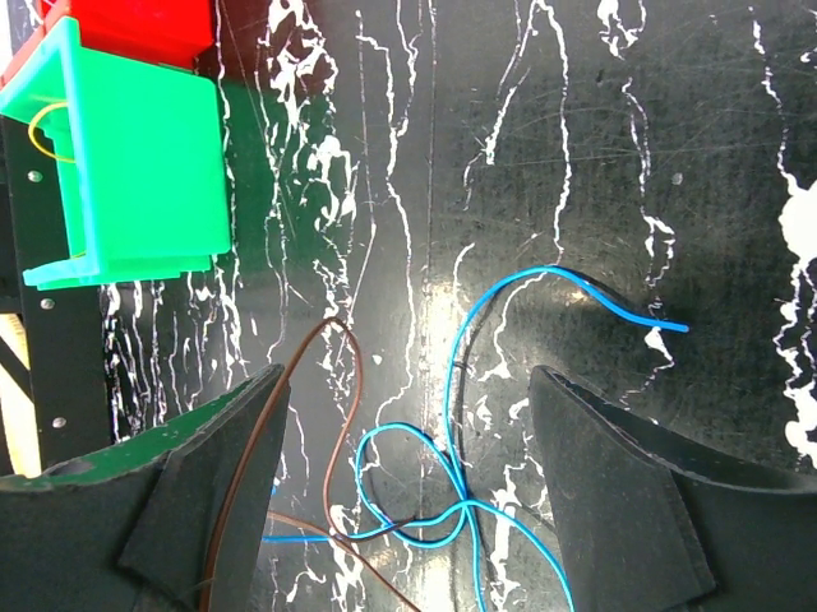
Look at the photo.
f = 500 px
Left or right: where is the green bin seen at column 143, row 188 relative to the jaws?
Left
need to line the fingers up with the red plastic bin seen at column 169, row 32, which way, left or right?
Left
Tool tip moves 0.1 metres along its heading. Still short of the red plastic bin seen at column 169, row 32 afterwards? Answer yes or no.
Yes
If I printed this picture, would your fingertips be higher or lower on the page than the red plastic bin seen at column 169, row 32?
Lower
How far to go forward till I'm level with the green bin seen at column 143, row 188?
0.134 metres
